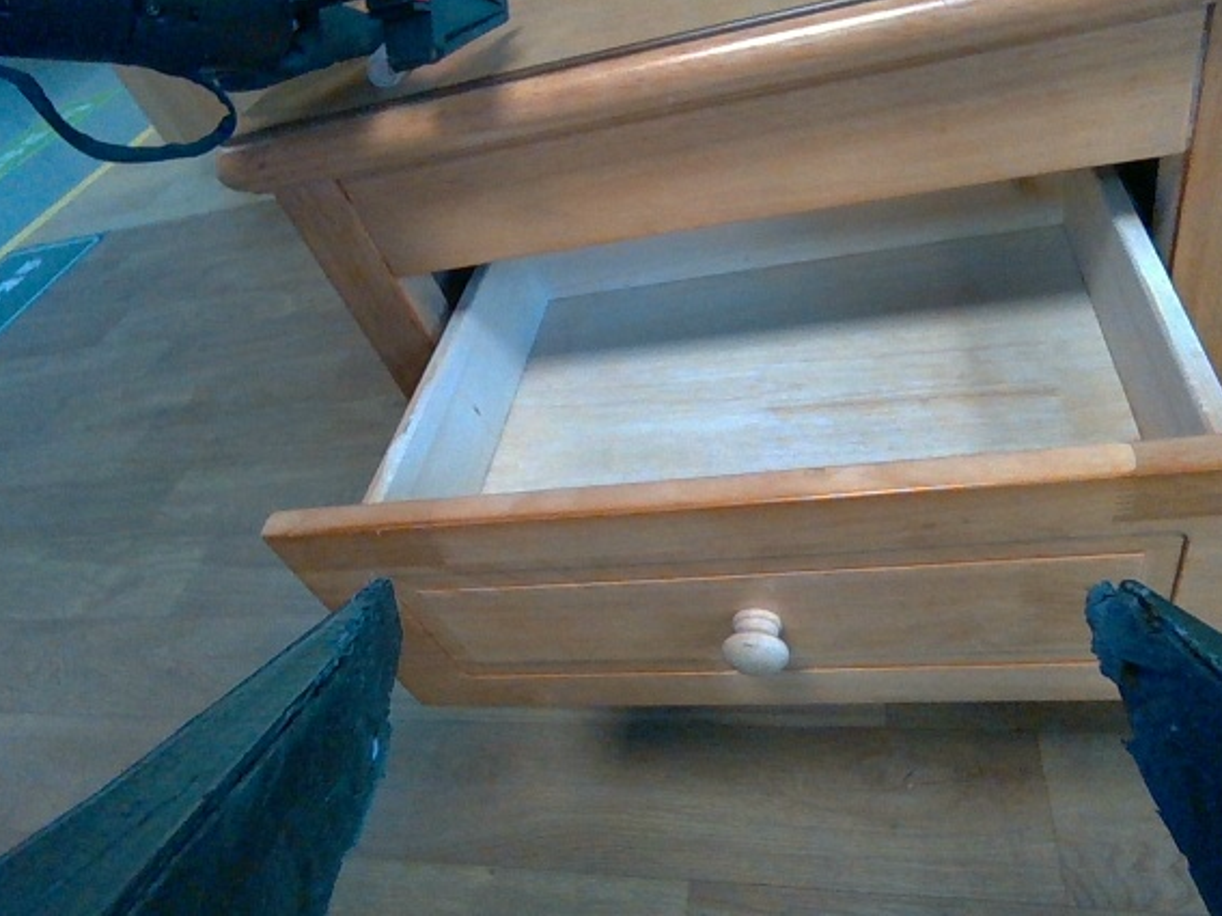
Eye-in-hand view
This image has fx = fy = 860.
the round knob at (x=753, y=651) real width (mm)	21
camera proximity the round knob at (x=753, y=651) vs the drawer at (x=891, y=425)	round knob
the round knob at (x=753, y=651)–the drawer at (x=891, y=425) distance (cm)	16.2
